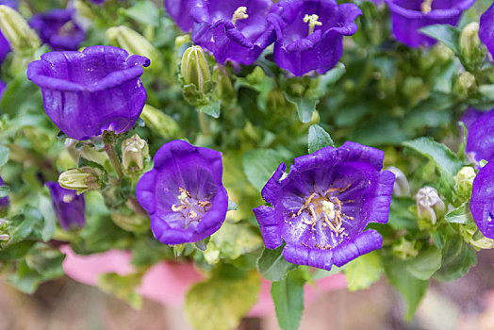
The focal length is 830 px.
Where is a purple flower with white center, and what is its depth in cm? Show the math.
Pixel: (327, 206)
Edges: (265, 245), (389, 172)
Size in the image = sqrt((389 - 265)**2 + (245 - 172)**2) = 144 px
Actual size ~ 4.8 cm
Depth = focal length * actual size / size in the image = 830 * 4.8 / 144 = 27.7 cm
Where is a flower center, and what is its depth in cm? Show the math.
Pixel: (324, 213)
Edges: (319, 193), (331, 247)
Size in the image = sqrt((331 - 319)**2 + (247 - 193)**2) = 55 px
Actual size ~ 1.9 cm
Depth = focal length * actual size / size in the image = 830 * 1.9 / 55 = 28.7 cm
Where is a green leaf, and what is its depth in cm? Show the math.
Pixel: (405, 284)
Edges: (390, 258), (418, 306)
Size in the image = sqrt((418 - 390)**2 + (306 - 258)**2) = 56 px
Actual size ~ 2.1 cm
Depth = focal length * actual size / size in the image = 830 * 2.1 / 56 = 31.1 cm
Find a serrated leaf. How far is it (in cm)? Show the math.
Pixel: (260, 166)
Edges: (249, 181), (271, 150)
Size in the image = sqrt((271 - 249)**2 + (181 - 150)**2) = 38 px
Actual size ~ 1.4 cm
Depth = focal length * actual size / size in the image = 830 * 1.4 / 38 = 30.6 cm
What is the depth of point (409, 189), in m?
0.32
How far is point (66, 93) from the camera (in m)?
0.26
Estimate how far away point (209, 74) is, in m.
0.29
